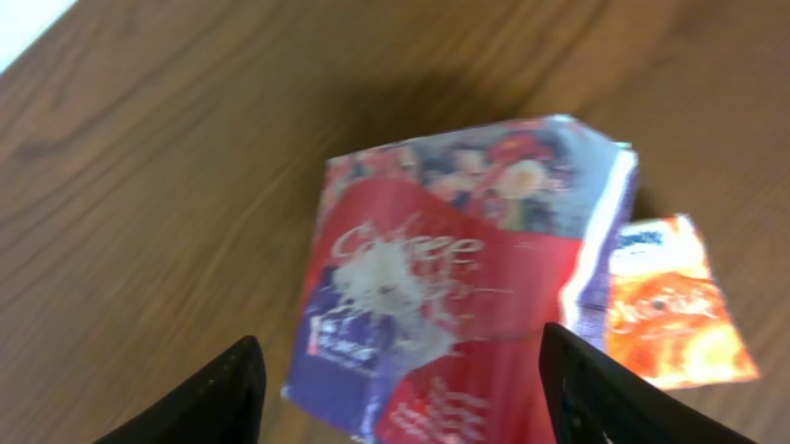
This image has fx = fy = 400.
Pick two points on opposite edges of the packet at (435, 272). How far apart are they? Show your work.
Physical size ≈ 11.8 cm
Edge pixels: (313, 248), (605, 306)
Apparent size = √((605 − 313)² + (306 − 248)²) = 298 px
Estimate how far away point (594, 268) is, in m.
0.121
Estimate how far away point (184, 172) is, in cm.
26.2
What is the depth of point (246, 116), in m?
0.263
